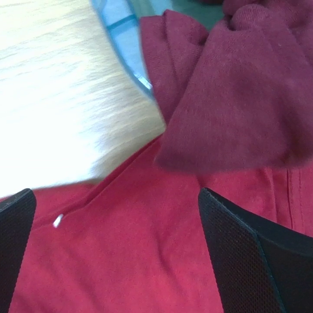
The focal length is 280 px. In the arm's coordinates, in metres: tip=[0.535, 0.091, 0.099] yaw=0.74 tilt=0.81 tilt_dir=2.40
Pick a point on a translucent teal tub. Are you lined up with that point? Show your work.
Translucent teal tub: at (121, 39)
Where the gripper would land, going straight down: (129, 178)
Offset right in the image ≈ 0.004 m
Offset up in the image ≈ 0.079 m
Image right, in the arm's axes = (cos(yaw), sin(yaw)) = (cos(0.74), sin(0.74)) = (0.738, 0.674)
Image up, in the arm's axes = (-sin(yaw), cos(yaw)) = (-0.674, 0.738)
Move = offset right × image right + offset up × image up = 0.004 × (0.738, 0.674) + 0.079 × (-0.674, 0.738) = (-0.050, 0.061) m
Goal = tip + move = (0.535, 0.091) + (-0.050, 0.061) = (0.485, 0.152) m
Length of the move = √((-0.050)² + 0.061²) = 0.079 m
Lined up (within 0.02 m)? 0.079 ≥ 0.02, so no
